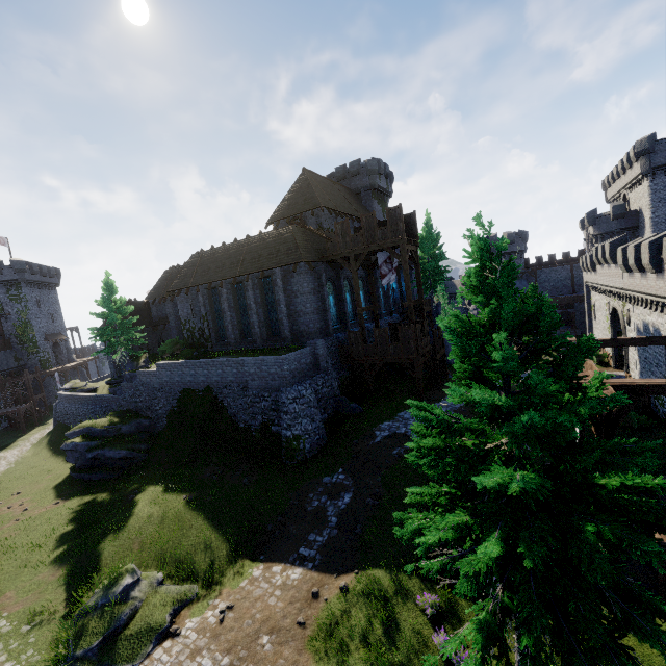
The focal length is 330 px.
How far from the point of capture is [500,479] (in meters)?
5.56

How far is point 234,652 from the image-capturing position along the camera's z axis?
10.7m

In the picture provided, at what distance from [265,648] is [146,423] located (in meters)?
21.8

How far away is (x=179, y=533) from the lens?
16.5 meters

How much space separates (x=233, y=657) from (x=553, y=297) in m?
59.6

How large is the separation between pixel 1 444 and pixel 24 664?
3615 cm

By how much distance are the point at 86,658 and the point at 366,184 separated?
155 ft

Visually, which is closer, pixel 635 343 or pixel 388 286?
pixel 635 343

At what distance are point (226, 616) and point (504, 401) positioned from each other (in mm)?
13076

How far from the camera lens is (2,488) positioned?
1040 inches

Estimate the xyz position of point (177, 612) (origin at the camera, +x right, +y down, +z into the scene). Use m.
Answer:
(-5.96, 10.71, 12.77)

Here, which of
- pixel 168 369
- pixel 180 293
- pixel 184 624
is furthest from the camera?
pixel 180 293

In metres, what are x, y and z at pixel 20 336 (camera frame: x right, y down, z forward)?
(-47.95, 0.56, 51.06)

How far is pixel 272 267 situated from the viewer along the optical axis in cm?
2481

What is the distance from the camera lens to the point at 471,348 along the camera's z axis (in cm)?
673

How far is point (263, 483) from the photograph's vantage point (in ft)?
61.0

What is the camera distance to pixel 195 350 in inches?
1230

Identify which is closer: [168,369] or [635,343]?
[635,343]

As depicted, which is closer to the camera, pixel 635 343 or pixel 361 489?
pixel 635 343

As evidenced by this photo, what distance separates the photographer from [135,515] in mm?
18156

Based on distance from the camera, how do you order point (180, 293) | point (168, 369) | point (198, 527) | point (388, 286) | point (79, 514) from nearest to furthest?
point (198, 527) → point (79, 514) → point (168, 369) → point (180, 293) → point (388, 286)

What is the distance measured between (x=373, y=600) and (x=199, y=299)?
25.7m

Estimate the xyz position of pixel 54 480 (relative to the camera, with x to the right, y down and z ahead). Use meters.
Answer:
(-22.18, 11.73, 26.53)
